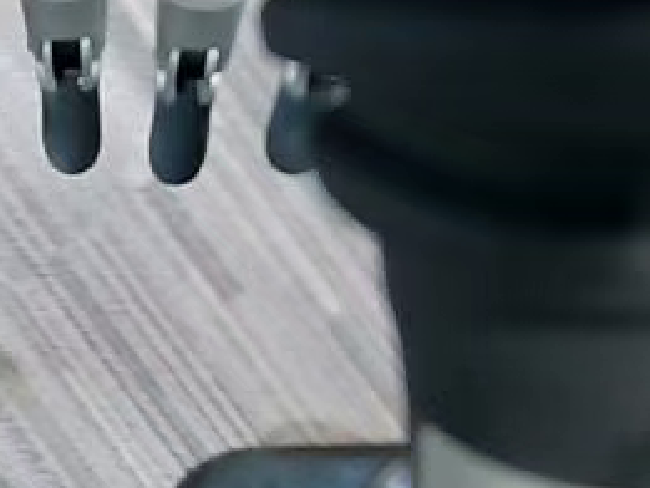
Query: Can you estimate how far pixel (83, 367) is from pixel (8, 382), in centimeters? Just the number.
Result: 5.4
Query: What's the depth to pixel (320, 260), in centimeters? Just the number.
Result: 63.9
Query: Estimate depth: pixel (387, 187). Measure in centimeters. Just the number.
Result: 6.3
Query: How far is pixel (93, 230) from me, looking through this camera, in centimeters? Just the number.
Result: 55.9
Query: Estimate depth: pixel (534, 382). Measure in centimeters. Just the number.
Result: 6.0
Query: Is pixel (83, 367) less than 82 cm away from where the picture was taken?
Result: Yep
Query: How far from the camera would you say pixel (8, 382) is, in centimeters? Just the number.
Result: 51.5
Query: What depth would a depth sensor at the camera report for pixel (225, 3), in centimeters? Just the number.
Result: 13.0
